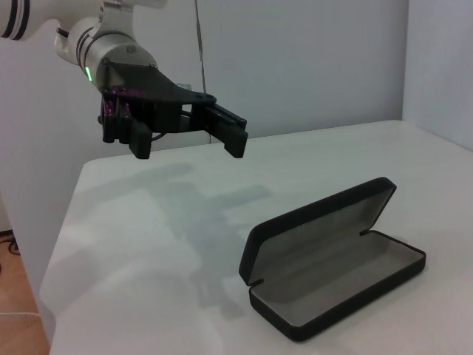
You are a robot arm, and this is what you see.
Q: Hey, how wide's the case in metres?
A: 0.100
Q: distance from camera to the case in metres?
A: 0.433
